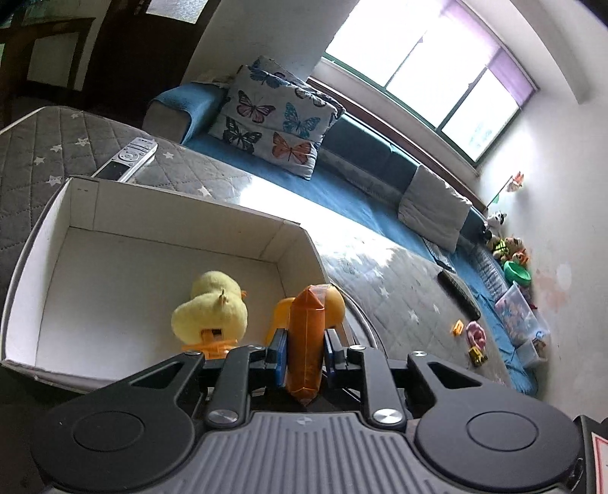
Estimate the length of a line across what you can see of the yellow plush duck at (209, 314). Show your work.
True size ≈ 5.6 cm
Opposite edges: (188, 300), (243, 337)
Size in pixels = √((243 − 188)² + (337 − 300)²) = 66 px
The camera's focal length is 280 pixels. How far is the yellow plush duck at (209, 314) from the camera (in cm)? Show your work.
Depth = focal length × true size ÷ size in pixels = 280 × 5.6 ÷ 66 = 23.8 cm
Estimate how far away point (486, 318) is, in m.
1.519
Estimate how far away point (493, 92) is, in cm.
201.7
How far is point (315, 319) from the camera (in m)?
0.132
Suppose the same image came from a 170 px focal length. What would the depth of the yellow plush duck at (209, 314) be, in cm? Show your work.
Depth = focal length × true size ÷ size in pixels = 170 × 5.6 ÷ 66 = 14.4 cm
